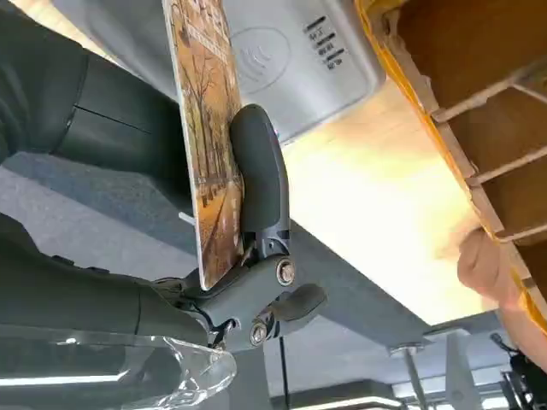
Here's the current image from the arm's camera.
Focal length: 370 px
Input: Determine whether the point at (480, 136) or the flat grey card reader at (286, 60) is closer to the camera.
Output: point at (480, 136)
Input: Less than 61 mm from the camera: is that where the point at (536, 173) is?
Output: no
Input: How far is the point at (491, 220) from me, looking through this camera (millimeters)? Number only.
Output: 127
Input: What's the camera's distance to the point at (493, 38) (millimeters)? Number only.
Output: 111
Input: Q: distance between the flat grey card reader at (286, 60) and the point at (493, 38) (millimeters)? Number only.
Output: 69
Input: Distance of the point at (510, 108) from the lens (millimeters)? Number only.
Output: 122
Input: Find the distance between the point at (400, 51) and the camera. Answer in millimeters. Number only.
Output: 101
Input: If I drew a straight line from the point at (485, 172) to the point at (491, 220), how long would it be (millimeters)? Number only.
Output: 19
